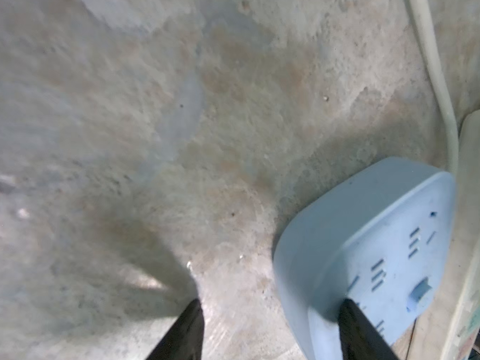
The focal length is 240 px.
Q: what's the in-plane offset to the blue power strip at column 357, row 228 from the tool tip's line
A) 0.034 m right and 0.029 m up B) 0.034 m left and 0.029 m down C) 0.034 m left and 0.029 m up D) 0.034 m right and 0.029 m down
A: A) 0.034 m right and 0.029 m up
Q: Estimate the distance between the camera and the blue power strip.
A) 0.150 m B) 0.092 m
A: B) 0.092 m
